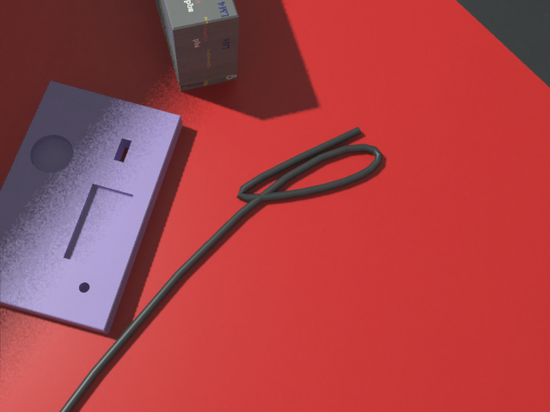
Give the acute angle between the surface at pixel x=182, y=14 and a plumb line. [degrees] 90
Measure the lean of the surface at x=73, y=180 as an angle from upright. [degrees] 90
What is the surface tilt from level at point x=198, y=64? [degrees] 90
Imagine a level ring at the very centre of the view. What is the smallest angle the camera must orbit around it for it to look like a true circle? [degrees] 20
